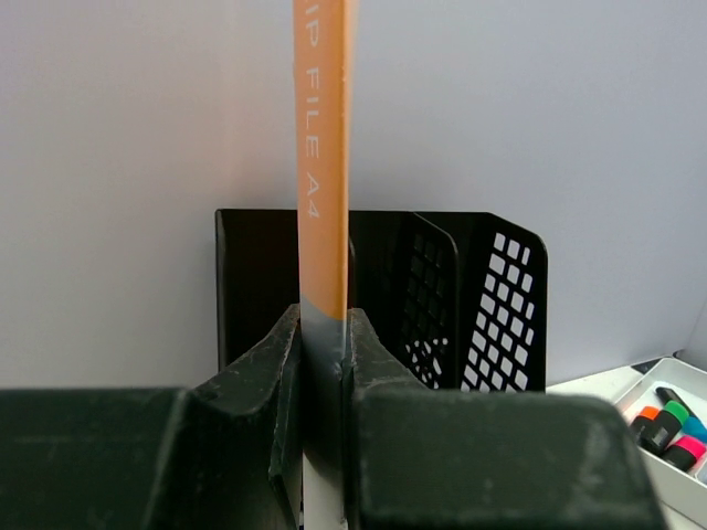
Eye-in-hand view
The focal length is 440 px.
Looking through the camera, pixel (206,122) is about 31.6 centimeters away.
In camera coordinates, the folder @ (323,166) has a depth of 8.8 centimeters.
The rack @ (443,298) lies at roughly 32.9 centimeters from the camera.
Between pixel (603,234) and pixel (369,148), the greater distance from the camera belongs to pixel (603,234).
